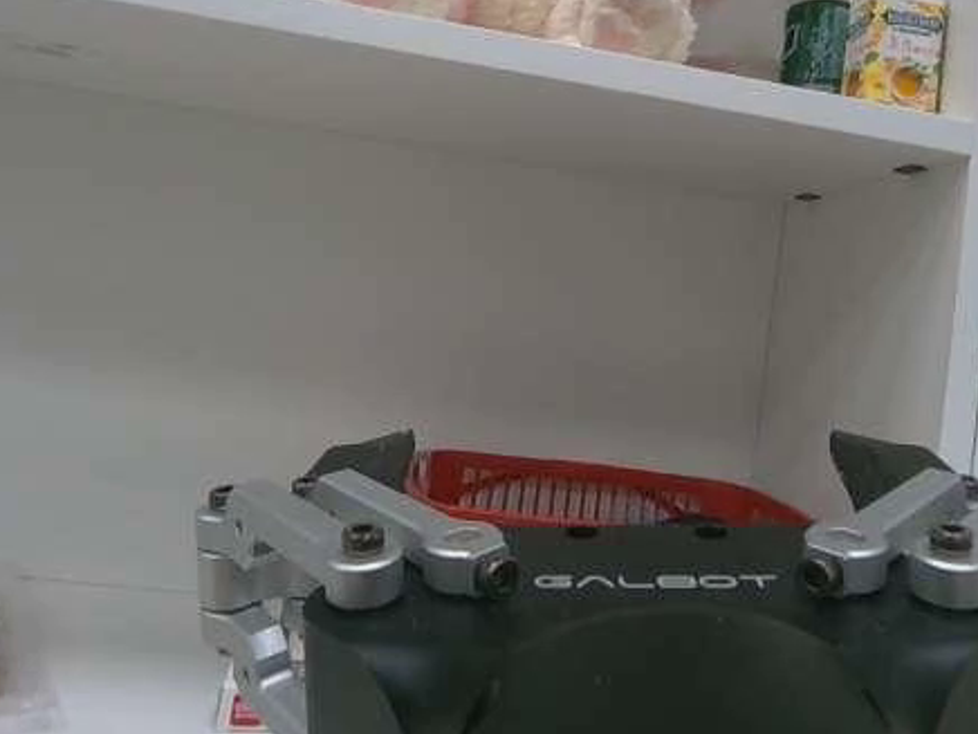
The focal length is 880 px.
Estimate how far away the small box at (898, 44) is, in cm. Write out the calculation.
Actual size ≈ 4.9 cm
Edges: (849, 39), (943, 49)
Size in the image = √((943 − 849)² + (49 − 39)²) = 95 px
Depth = focal length × actual size / size in the image = 880 × 4.9 / 95 = 45.4 cm
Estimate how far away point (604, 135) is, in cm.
50.0
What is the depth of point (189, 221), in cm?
58.7
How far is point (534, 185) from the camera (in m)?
0.626
